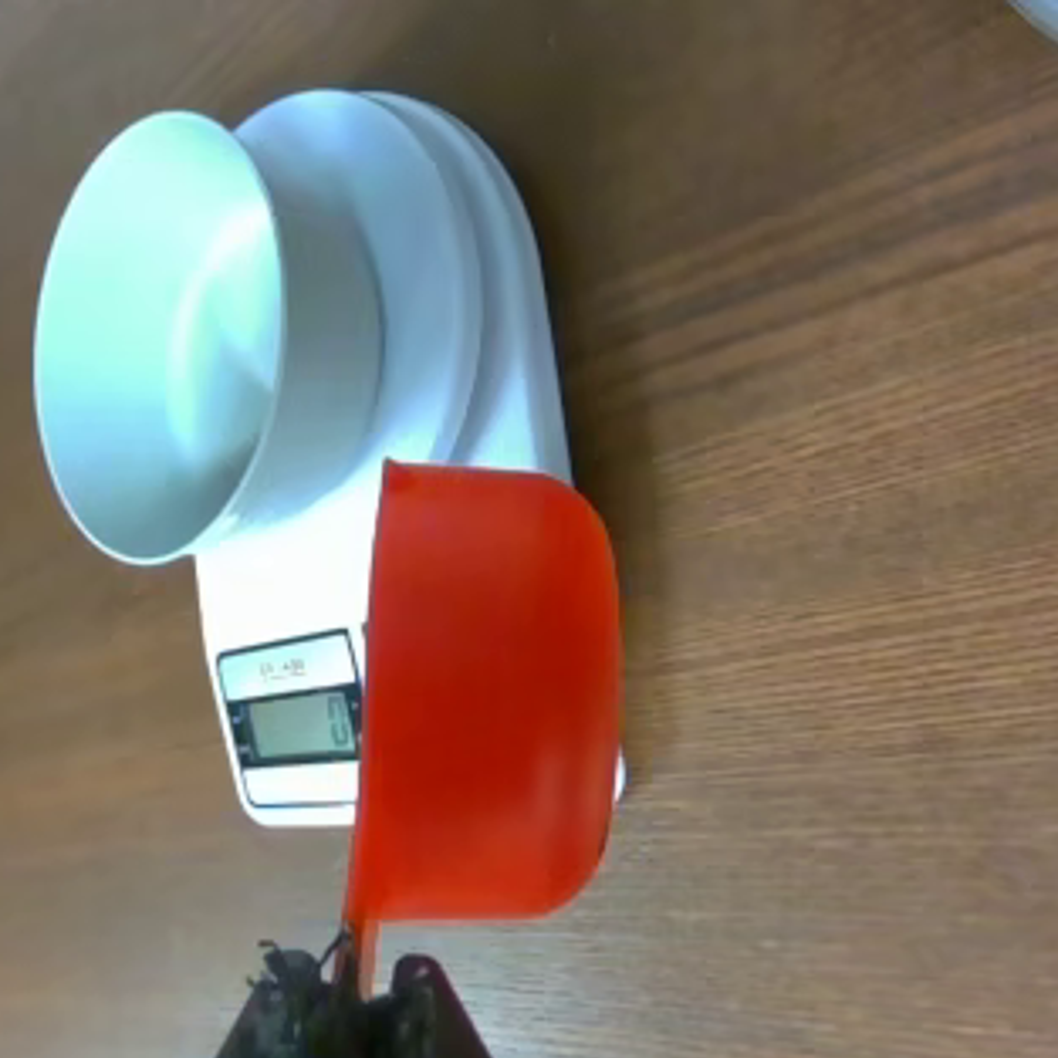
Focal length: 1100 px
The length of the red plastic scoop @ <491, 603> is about 42 millimeters.
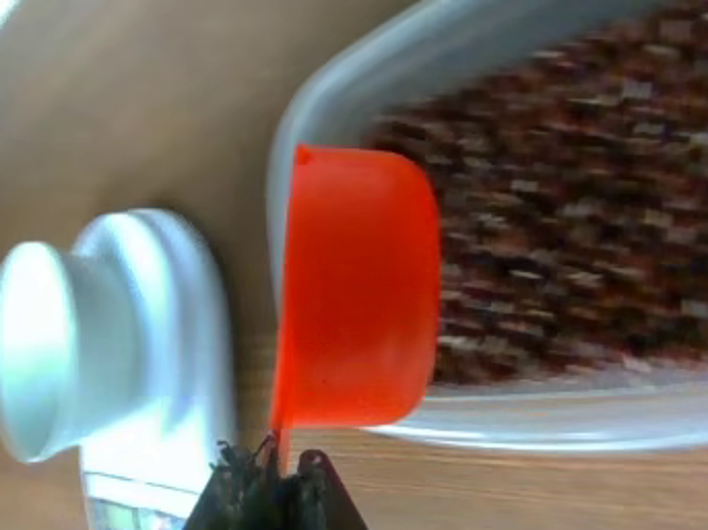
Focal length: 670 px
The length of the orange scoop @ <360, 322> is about 44 millimeters.
